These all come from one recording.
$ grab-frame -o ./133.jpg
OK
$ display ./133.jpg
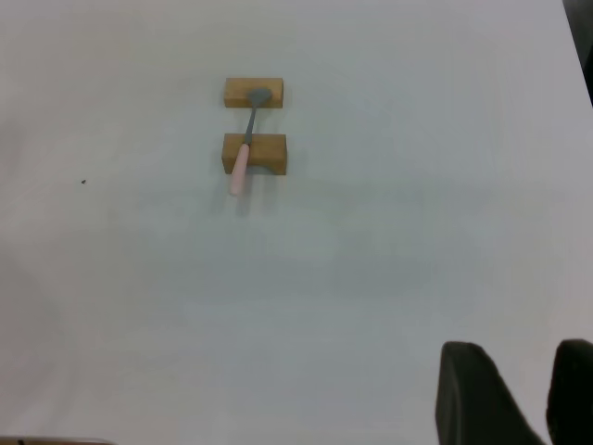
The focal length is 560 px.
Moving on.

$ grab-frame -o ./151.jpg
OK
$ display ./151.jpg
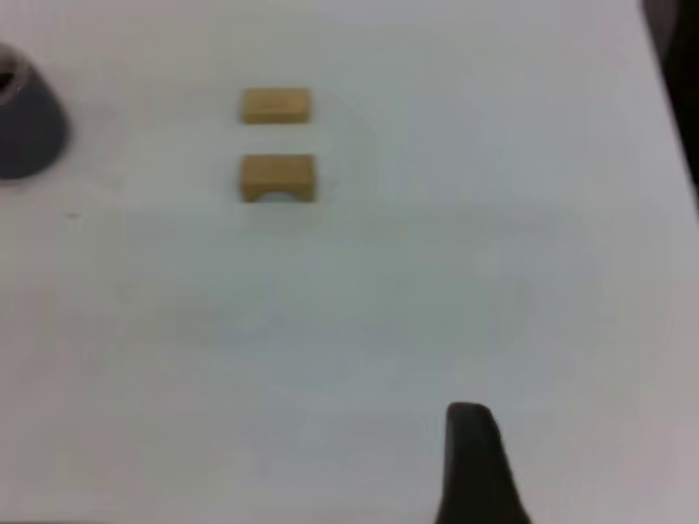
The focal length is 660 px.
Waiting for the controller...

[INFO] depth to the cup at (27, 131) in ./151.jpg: 54.2 centimeters
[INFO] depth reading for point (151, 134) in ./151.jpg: 60.1 centimeters
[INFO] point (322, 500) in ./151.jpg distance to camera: 44.5 centimeters
